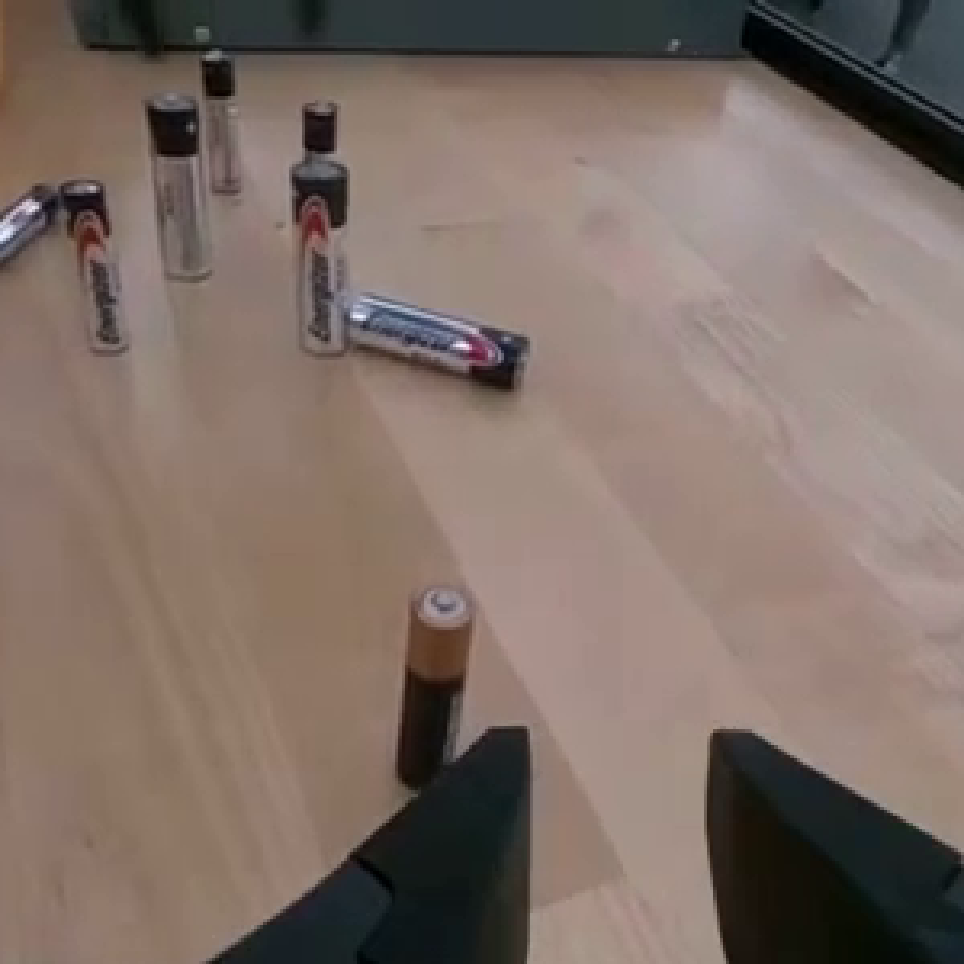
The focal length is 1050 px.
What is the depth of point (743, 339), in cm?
32.8
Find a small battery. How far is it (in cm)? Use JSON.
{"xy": [17, 226], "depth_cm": 30.4}
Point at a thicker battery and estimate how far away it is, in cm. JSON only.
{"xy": [175, 110], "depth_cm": 28.0}
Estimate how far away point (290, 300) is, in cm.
30.8
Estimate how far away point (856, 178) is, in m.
0.446
